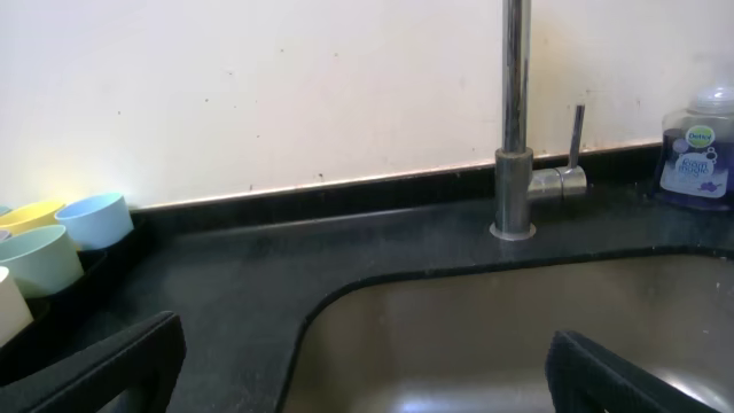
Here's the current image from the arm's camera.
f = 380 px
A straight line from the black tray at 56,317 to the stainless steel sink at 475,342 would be 41.8 cm long.
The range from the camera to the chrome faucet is 37.0 cm.
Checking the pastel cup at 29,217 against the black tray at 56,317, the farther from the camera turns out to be the pastel cup.
